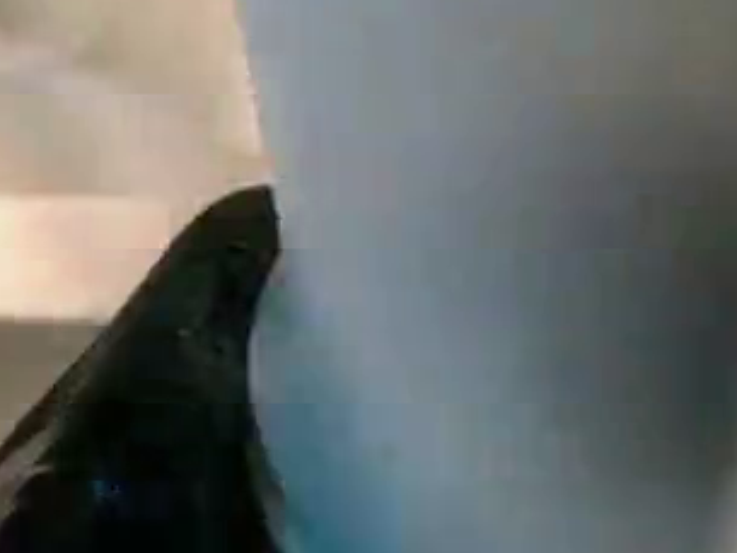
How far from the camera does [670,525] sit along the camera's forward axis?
65 millimetres

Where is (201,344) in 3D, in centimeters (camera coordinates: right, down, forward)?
(-1.3, 0.5, 7.8)

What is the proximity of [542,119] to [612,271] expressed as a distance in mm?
10

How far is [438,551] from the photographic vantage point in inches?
2.77

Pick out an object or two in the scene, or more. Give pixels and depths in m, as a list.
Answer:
- leg [600, 76]: 0.045 m

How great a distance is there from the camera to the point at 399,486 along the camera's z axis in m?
0.069

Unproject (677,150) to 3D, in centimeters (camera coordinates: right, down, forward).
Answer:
(1.6, -0.6, 4.7)

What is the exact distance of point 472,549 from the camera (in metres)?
0.069

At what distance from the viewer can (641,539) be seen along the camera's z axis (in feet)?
0.215

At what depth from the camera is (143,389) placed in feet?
0.243

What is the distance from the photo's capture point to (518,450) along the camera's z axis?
0.062 metres

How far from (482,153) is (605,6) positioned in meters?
0.010

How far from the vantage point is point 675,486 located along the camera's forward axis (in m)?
0.063
